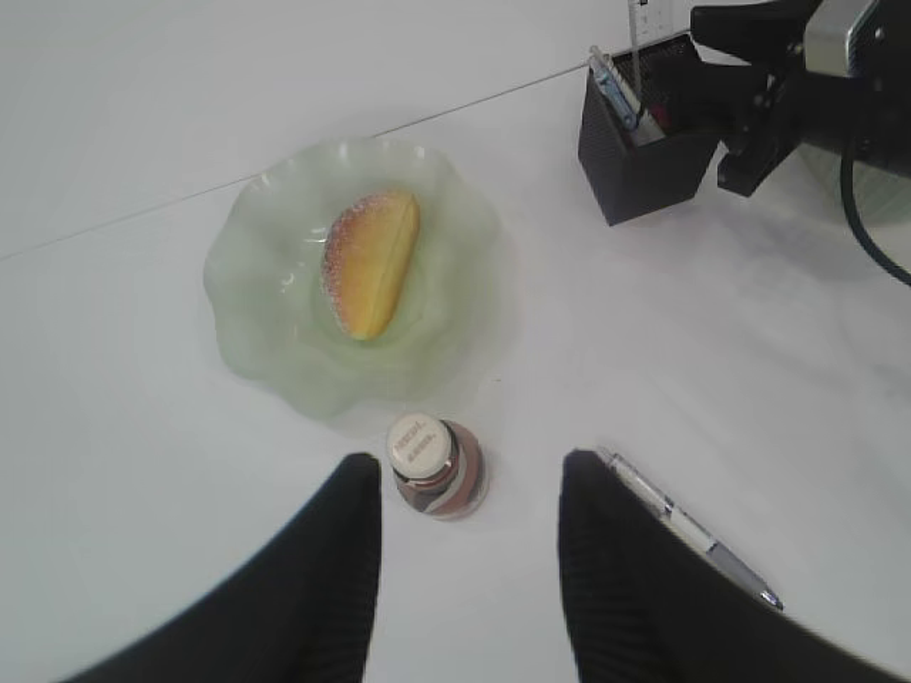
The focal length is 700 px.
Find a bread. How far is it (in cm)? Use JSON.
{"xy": [372, 241], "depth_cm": 50.3}
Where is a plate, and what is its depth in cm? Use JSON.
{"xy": [279, 335], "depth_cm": 52.8}
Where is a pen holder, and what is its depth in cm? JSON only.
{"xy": [636, 181], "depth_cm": 49.2}
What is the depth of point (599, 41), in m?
0.614
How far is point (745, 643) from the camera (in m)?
0.067
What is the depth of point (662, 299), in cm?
53.0
